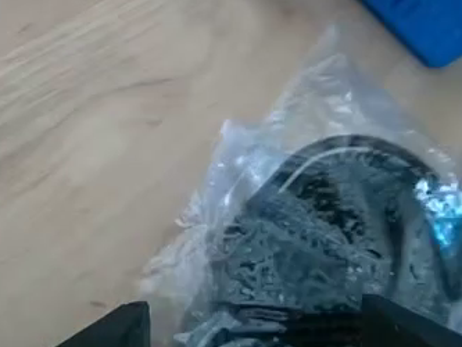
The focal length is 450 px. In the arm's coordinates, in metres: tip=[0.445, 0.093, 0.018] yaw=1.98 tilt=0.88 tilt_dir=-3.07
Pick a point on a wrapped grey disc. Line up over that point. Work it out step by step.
Wrapped grey disc: pixel (318, 297)
Spot straight below the gripper: (225, 327)
Gap right in the image ~ 0.026 m
Gap up in the image ~ 0.009 m
Image right, in the arm's axes = (cos(yaw), sin(yaw)) = (cos(1.98), sin(1.98)) = (-0.398, 0.917)
Image up, in the arm's axes = (-sin(yaw), cos(yaw)) = (-0.917, -0.398)
Move = gap right * image right + gap up * image up = 0.026 * (-0.398, 0.917) + 0.009 * (-0.917, -0.398) = (-0.019, 0.020) m
New position = tip + move = (0.445, 0.093) + (-0.019, 0.020) = (0.426, 0.113) m
Length of the move = sqrt((-0.019)**2 + 0.020**2) = 0.028 m
Lined up before moving (within 0.02 m)? 0.028 >= 0.02, so no
